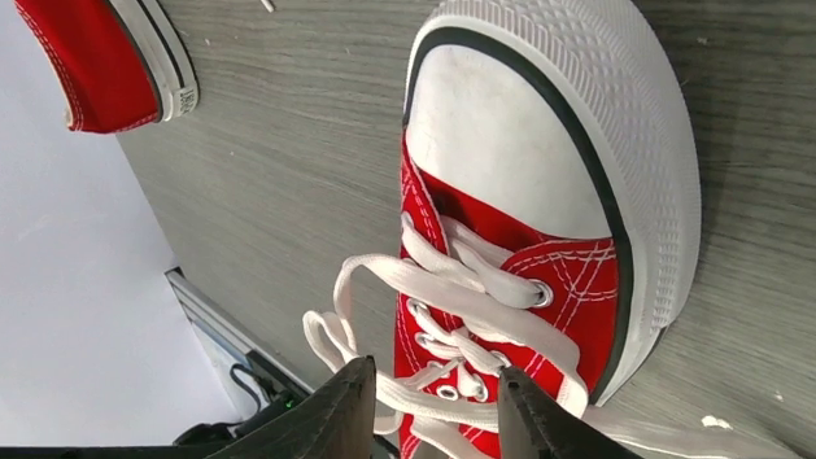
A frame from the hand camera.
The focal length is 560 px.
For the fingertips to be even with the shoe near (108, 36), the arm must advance 0.221 m.
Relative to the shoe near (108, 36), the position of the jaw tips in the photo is lower.
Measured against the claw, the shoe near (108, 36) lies left.
